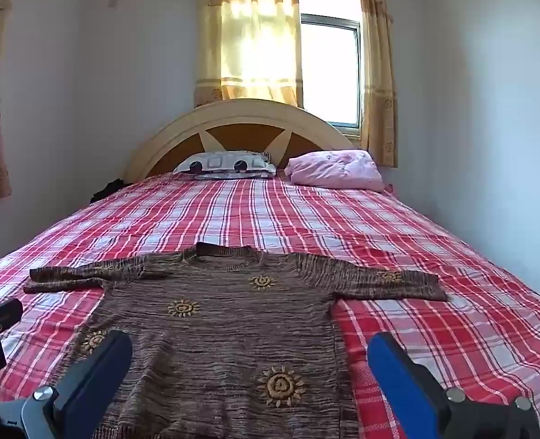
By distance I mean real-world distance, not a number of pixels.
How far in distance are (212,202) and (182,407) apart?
95.9 cm

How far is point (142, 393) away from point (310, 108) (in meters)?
2.123

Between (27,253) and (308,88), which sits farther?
(308,88)

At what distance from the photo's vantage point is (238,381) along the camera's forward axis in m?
0.292

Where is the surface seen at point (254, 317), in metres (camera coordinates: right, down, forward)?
(-0.023, 0.150, 0.418)

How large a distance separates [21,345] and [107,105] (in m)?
2.192

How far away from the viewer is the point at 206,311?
17.19 inches

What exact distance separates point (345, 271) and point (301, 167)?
3.653 feet

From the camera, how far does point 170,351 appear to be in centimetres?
33.6

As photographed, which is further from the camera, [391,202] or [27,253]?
[391,202]

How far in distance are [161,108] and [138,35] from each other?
2.378ft

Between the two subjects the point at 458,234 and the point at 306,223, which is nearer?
the point at 306,223

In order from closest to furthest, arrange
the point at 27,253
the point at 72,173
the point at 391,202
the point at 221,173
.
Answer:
1. the point at 27,253
2. the point at 391,202
3. the point at 221,173
4. the point at 72,173

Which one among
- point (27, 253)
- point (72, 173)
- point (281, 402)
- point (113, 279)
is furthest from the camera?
point (72, 173)

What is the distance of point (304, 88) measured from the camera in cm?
198.3

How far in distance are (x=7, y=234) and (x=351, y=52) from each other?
274.2cm

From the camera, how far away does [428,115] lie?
77.95 inches

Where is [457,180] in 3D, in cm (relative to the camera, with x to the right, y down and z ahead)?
(143.2, -34.1, 180.2)

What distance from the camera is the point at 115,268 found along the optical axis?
0.571 m

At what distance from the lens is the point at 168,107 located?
76.99 inches

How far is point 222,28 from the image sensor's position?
1.746 meters

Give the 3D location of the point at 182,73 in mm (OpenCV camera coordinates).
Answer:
(-642, -1142, 1890)

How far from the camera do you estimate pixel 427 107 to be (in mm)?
1956
